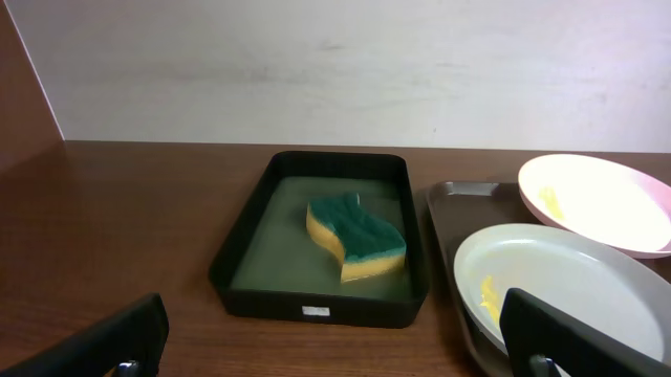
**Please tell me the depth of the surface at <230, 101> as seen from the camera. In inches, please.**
23.5 in

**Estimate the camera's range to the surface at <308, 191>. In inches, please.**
18.8 in

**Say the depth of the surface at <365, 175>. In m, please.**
0.501 m

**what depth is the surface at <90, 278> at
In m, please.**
0.337 m

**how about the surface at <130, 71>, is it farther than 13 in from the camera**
yep

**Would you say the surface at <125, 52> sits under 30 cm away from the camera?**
nope

